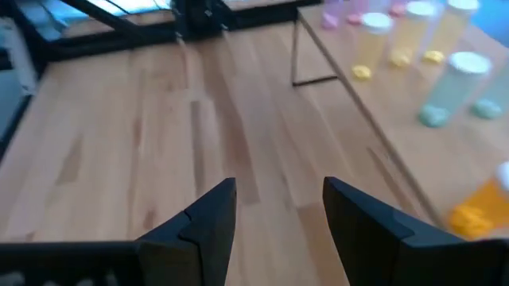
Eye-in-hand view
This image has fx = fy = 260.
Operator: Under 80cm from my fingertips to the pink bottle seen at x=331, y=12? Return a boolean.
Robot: True
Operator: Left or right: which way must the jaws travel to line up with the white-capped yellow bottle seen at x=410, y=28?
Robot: Right
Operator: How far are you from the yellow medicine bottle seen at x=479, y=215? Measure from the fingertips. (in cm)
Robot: 15cm
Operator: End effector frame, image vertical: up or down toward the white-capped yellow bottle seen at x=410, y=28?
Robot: Up
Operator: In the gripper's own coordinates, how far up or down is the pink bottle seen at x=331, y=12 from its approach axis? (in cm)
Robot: Up by 10cm
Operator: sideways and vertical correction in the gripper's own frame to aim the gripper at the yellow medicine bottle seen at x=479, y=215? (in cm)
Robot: Right by 13cm and down by 5cm
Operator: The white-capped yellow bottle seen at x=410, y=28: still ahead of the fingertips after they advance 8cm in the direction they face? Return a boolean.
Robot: True
